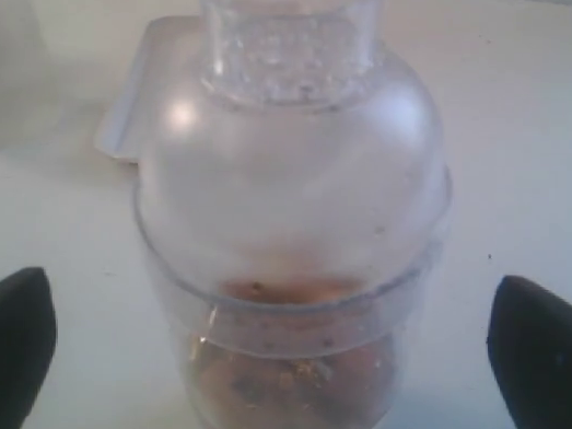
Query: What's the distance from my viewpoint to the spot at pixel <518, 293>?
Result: Roughly 111 millimetres from the viewpoint.
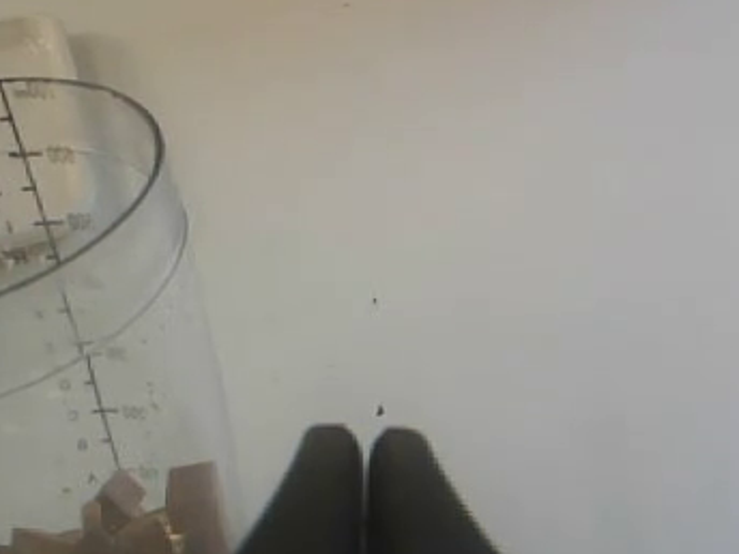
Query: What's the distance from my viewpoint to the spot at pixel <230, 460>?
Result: Roughly 350 millimetres from the viewpoint.
